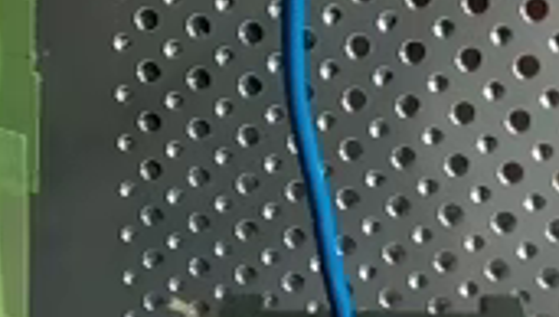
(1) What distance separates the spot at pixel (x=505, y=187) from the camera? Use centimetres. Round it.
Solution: It's roughly 35 cm from the lens.
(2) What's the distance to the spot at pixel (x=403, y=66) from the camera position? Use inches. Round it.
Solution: 14 in from the camera.
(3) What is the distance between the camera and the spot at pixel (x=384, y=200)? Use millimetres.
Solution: Somewhere near 369 mm.
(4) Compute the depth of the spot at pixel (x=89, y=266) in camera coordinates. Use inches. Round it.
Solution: Looks like 16 in.
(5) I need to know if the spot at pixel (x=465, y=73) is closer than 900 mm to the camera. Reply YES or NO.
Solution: YES
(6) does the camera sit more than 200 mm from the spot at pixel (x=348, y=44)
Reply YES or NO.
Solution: YES
